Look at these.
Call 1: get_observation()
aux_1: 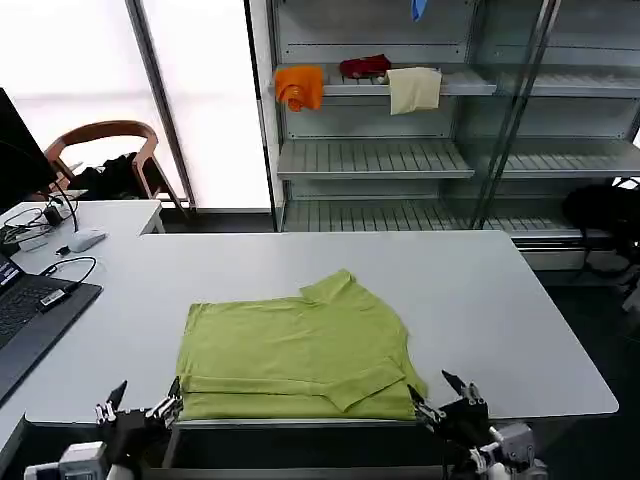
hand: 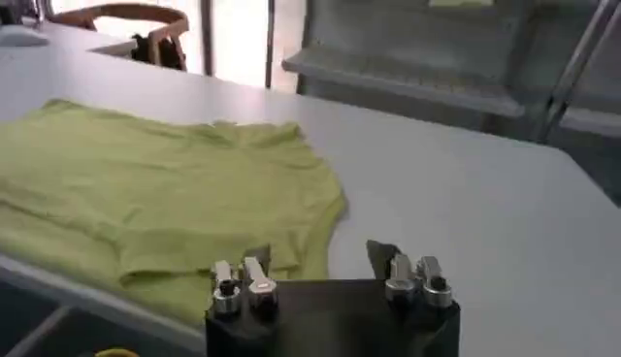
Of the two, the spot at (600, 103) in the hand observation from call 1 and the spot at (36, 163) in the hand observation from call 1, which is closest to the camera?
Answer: Pretty sure it's the spot at (36, 163) in the hand observation from call 1.
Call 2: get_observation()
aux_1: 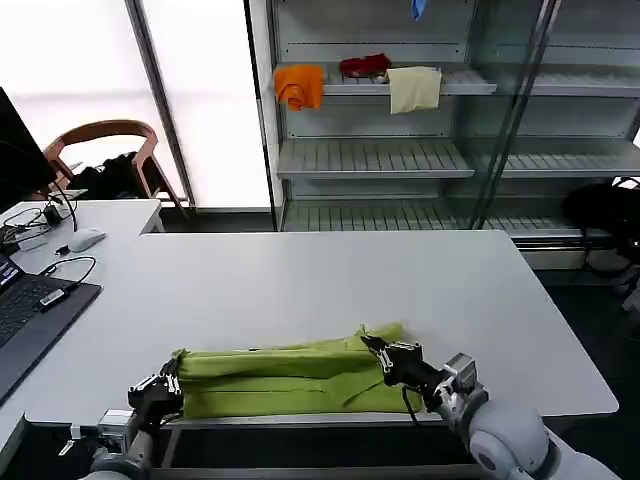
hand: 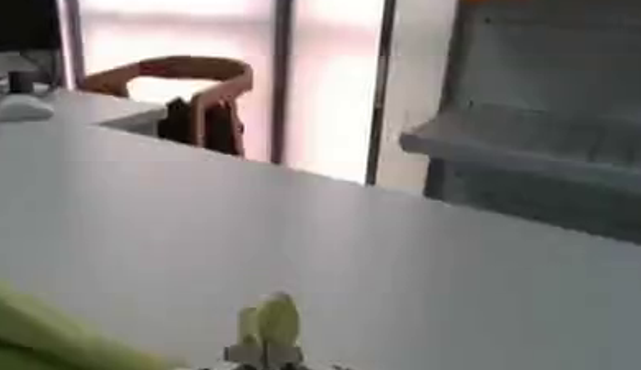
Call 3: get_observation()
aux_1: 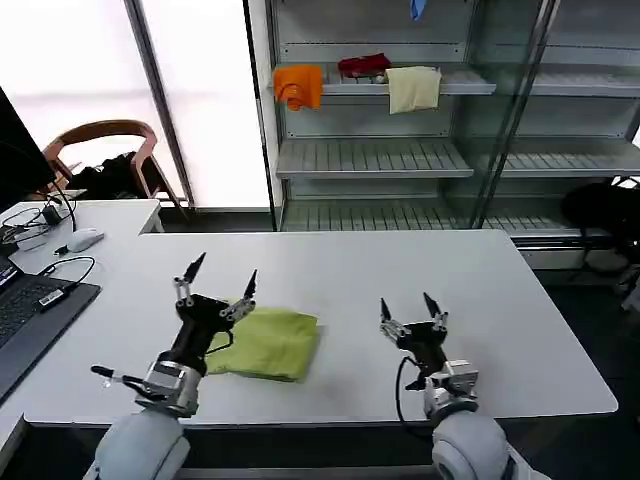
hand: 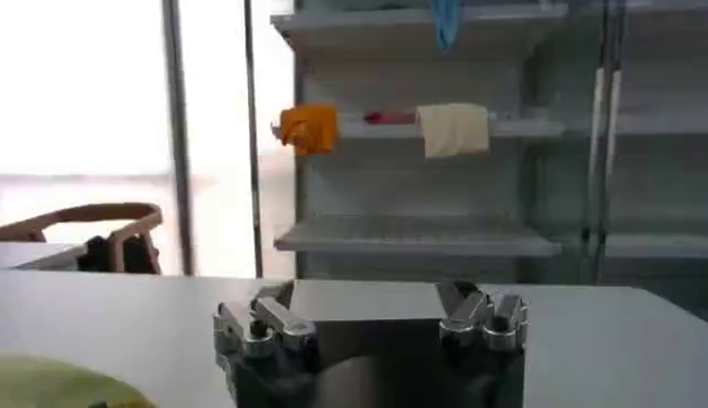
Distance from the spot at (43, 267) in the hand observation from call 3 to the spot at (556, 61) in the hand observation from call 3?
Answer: About 148.7 centimetres, straight-line.
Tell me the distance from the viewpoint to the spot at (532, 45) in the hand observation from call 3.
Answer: Maybe 128.7 centimetres.
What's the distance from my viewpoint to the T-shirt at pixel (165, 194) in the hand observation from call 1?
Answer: About 38.5 centimetres from the camera.
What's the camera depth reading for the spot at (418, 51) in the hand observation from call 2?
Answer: Its depth is about 166.0 centimetres.
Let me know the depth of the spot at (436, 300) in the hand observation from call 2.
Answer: Roughly 43.9 centimetres from the viewpoint.
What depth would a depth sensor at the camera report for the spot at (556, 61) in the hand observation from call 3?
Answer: It's about 114.3 centimetres away.
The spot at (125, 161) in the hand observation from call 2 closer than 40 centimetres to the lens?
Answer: No
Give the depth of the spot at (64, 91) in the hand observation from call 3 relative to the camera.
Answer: Maybe 189.0 centimetres.
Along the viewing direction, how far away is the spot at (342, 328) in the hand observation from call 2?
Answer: Depth: 39.0 centimetres.
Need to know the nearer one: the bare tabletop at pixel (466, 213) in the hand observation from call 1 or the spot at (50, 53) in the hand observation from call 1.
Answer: The bare tabletop at pixel (466, 213) in the hand observation from call 1.
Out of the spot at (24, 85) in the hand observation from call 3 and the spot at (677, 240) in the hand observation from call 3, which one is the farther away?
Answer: It would be the spot at (24, 85) in the hand observation from call 3.
